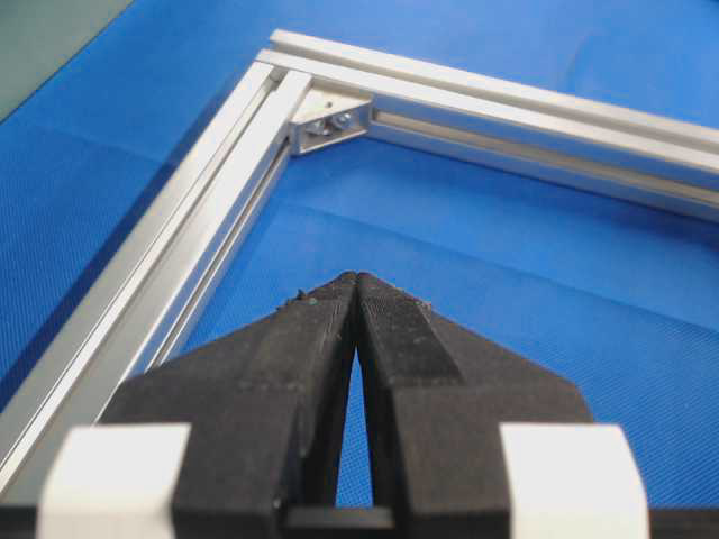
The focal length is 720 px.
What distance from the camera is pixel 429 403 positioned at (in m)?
0.072

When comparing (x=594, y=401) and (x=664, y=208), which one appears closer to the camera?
(x=594, y=401)

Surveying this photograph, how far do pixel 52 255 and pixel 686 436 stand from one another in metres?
0.251

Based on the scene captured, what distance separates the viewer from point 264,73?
0.347m

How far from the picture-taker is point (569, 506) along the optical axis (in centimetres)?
6.0

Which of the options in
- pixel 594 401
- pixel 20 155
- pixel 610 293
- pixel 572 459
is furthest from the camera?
pixel 20 155

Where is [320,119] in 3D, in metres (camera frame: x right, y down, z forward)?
(-0.012, -0.067, 0.328)

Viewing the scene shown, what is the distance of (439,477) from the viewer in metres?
0.063

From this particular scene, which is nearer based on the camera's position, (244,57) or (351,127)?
(351,127)

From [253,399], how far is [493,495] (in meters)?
0.026

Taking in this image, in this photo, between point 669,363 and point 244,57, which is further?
point 244,57

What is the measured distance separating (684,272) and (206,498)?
0.920ft

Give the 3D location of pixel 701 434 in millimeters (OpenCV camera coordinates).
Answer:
(123, 59, 247)

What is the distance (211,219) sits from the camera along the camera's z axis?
280 millimetres

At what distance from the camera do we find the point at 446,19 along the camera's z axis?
424mm

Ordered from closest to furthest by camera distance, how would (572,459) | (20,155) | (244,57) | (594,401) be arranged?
1. (572,459)
2. (594,401)
3. (20,155)
4. (244,57)

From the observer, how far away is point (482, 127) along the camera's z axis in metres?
0.326

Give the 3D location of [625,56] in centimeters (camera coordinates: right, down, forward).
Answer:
(15.8, -11.9, 40.5)

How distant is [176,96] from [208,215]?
111 mm

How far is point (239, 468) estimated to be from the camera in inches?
2.50

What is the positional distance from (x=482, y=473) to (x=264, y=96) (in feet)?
0.990

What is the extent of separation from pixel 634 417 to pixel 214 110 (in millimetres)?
239

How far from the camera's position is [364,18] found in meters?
0.421
